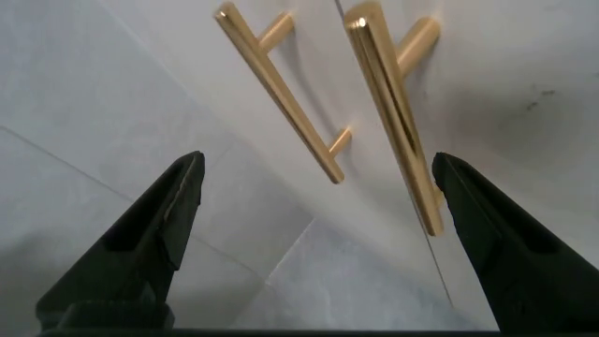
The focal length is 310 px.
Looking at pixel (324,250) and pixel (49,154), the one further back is pixel (324,250).
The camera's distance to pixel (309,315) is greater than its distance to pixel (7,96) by 40.4 cm.
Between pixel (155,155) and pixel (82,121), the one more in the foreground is pixel (82,121).
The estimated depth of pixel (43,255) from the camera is 47.6 cm.
